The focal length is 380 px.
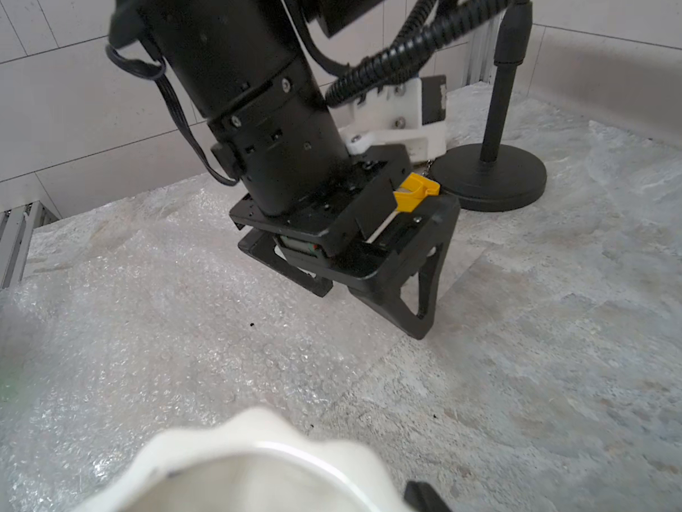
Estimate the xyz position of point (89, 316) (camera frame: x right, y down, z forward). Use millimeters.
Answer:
(-242, 54, 329)

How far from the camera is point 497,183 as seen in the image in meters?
0.418

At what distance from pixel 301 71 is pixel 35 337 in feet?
1.084

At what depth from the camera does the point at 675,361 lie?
0.901 feet

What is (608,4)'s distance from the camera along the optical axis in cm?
53.8

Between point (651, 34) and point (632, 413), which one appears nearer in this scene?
point (632, 413)

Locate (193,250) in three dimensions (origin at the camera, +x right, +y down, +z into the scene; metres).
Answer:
(-0.161, -0.005, 0.392)

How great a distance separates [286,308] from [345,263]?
155 mm

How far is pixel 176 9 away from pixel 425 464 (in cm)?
24.9

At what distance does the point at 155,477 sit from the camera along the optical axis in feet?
0.203

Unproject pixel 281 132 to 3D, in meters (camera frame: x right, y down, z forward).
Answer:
(-0.030, -0.054, 0.181)

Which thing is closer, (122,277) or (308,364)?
(308,364)

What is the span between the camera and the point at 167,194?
488mm

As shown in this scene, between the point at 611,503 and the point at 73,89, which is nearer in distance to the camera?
the point at 611,503

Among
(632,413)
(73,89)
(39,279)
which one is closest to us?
(632,413)

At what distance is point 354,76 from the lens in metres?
0.173

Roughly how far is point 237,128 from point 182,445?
0.464 feet

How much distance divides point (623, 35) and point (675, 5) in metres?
0.051

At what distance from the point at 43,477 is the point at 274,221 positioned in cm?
22.6

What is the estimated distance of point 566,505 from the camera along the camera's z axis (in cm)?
21.1

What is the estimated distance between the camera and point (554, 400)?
0.256 meters

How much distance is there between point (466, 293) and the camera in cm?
32.7

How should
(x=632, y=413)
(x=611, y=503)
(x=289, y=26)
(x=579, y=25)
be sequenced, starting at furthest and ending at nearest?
(x=579, y=25), (x=632, y=413), (x=611, y=503), (x=289, y=26)
